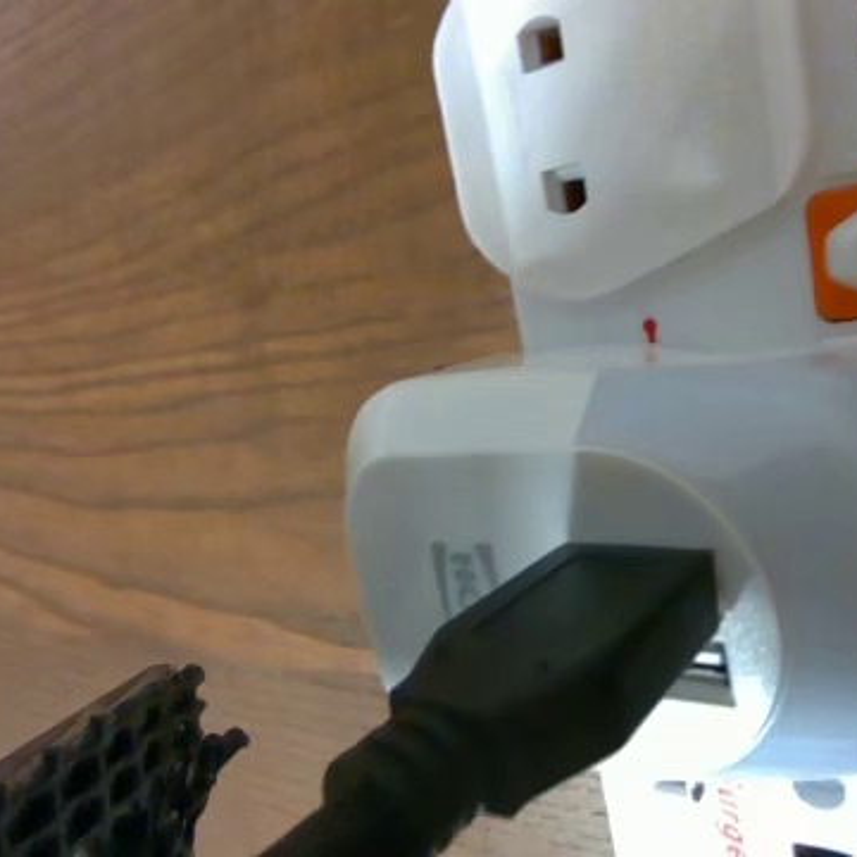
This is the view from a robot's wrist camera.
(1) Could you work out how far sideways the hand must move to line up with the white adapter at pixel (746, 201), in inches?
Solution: Right: 1.0 inches.
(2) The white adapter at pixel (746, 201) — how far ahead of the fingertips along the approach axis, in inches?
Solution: 0.9 inches.
